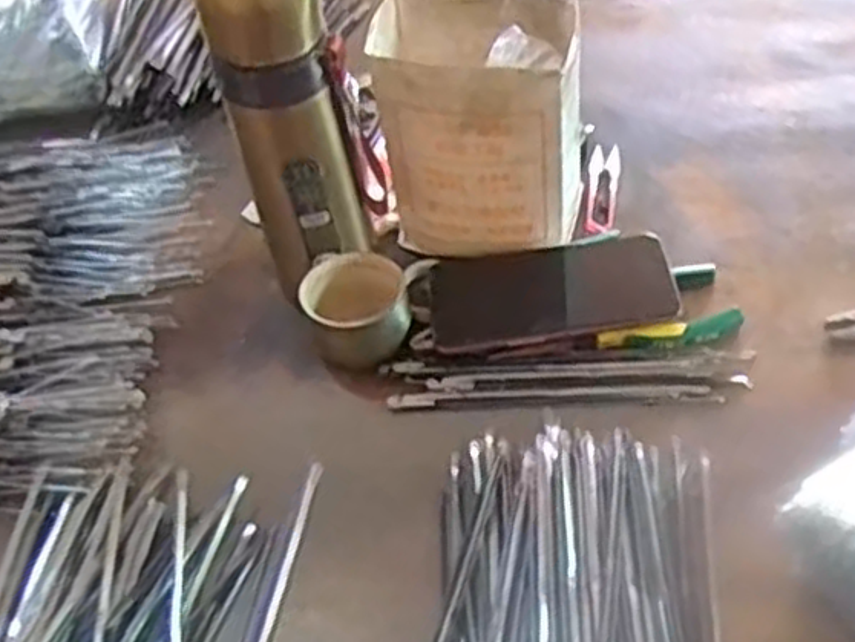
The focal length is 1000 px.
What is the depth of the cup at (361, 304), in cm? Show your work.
Edge pixels: (354, 252), (354, 371)
Physical size ≈ 7.4 cm
Apparent size = 371 − 252 = 119 px
Distance from the camera = focal length × physical size / apparent size = 1000 × 7.4 / 119 = 62.2 cm
